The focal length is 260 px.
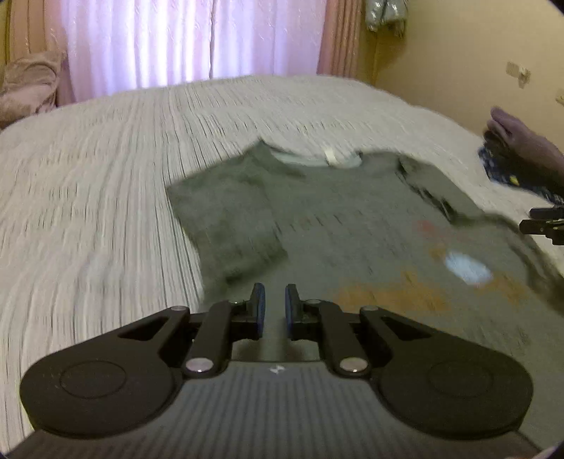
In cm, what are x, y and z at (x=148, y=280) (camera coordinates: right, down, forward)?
(-11.2, 4.8, 20.5)

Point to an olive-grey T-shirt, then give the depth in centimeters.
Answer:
(353, 219), 28.3 centimeters

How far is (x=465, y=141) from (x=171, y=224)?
0.897m

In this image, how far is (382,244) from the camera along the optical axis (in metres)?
0.246

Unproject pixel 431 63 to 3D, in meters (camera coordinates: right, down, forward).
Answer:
(1.141, -1.208, 1.437)

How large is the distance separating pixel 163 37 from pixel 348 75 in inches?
54.39

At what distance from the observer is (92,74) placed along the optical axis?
1.095m

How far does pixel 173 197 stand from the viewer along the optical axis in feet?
0.977

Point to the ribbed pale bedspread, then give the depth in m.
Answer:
(106, 177), 0.339 m

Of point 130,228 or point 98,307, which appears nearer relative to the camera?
point 98,307

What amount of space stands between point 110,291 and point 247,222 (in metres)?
0.148

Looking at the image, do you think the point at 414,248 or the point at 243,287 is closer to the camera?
the point at 243,287

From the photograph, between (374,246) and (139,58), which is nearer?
(374,246)

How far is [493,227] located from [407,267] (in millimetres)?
195

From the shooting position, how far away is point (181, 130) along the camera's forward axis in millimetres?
501

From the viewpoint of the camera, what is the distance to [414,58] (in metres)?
1.545

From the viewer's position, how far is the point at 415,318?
16.8cm

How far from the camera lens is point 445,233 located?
0.273m

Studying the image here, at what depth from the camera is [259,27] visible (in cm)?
137.5
